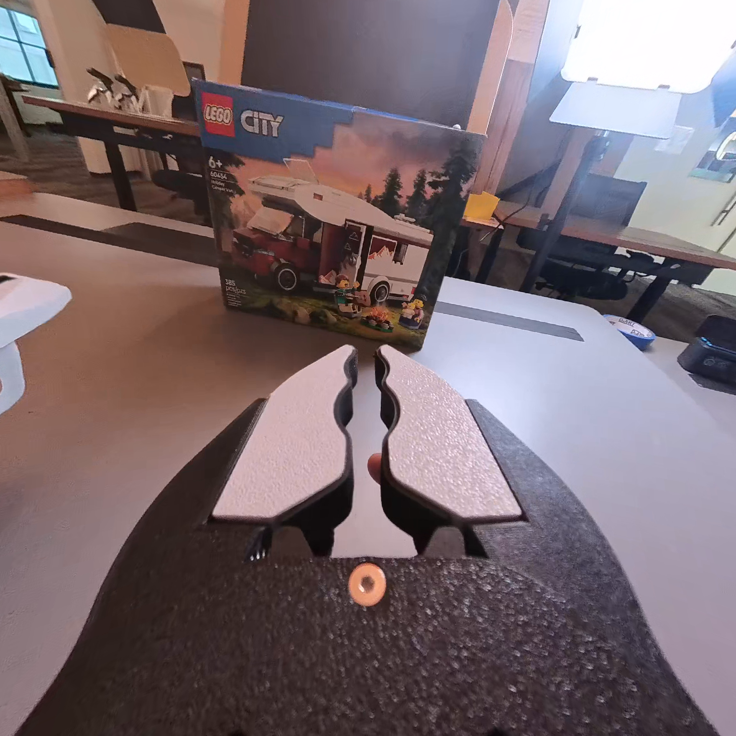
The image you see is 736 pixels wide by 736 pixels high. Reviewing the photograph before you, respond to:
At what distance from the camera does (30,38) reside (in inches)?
156.22

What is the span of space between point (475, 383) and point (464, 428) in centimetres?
28.4

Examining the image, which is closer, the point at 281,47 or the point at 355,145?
the point at 355,145

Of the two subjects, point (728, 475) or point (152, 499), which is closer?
point (152, 499)

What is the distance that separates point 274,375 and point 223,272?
0.522 ft

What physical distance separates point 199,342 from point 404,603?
1.148 ft

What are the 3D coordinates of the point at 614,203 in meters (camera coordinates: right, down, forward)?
(1.651, -1.101, 2.070)

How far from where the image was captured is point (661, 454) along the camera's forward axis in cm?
30.3

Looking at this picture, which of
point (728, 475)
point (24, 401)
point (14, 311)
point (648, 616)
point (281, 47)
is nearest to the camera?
point (14, 311)

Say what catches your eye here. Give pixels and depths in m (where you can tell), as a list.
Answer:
- blue tape roll [631,331]
- box [338,223]: 0.318 m
- small dark case [709,354]: 0.513 m

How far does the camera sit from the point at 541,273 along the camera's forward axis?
6.901 ft

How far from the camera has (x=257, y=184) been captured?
310 mm

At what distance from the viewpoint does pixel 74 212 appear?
60.9 cm

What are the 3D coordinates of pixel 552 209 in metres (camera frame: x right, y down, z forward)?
(1.796, -1.535, 2.998)

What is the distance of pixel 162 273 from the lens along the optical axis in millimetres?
453

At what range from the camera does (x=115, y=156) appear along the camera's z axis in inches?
77.12

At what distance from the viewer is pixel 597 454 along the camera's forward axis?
0.290 m

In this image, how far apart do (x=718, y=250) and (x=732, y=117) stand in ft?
4.805
